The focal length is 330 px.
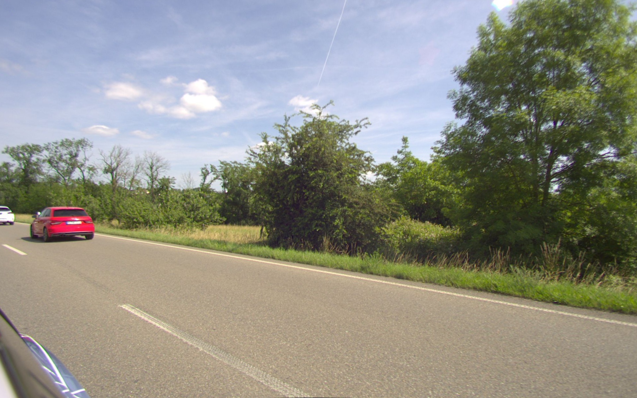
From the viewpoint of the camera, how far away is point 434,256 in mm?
16035

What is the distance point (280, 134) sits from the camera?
40.0ft

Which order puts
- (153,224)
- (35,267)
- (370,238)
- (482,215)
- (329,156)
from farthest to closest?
(153,224) > (482,215) > (370,238) > (329,156) > (35,267)

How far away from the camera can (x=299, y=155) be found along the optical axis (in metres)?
12.7

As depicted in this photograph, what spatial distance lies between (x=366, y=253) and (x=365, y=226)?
99 cm

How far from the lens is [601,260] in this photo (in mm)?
11927

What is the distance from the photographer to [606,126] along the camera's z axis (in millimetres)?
10489

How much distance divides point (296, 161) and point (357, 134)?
3049 mm

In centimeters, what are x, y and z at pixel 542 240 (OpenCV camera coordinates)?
(839, 152, 1213)

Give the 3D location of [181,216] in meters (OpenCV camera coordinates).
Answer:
(-10.43, 1.45, 26.24)

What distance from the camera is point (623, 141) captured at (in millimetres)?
9937

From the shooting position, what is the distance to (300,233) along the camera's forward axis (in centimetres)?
1273

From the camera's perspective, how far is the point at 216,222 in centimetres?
3243

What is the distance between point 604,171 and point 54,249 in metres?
18.8

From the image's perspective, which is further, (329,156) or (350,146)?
(350,146)

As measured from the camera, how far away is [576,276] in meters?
11.1

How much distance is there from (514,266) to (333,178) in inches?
283

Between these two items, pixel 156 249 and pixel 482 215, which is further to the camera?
pixel 482 215

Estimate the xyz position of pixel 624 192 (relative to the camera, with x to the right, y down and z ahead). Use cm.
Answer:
(1097, -20, 1166)

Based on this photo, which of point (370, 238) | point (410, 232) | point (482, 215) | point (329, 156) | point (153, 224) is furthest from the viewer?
point (153, 224)

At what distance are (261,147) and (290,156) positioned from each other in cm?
130

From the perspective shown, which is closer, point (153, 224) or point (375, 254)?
point (375, 254)

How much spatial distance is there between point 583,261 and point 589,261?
28 cm
